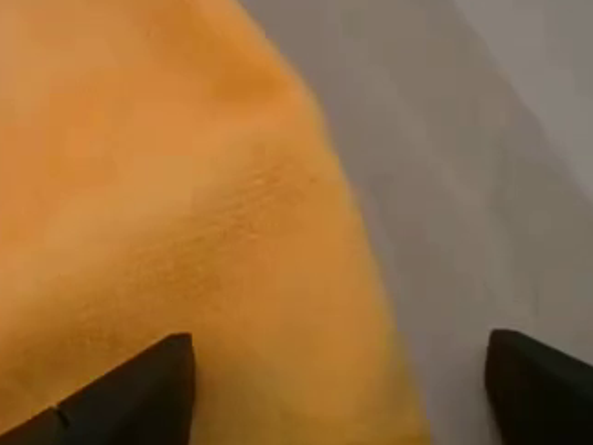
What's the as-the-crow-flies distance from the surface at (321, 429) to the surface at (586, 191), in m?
0.076 m
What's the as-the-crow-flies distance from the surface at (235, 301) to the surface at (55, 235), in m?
0.044 m
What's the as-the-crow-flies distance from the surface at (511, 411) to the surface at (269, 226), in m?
0.059 m
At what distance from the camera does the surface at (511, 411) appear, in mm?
97 mm
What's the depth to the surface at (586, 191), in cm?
13.0 cm
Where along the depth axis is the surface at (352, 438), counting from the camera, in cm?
10.7 cm
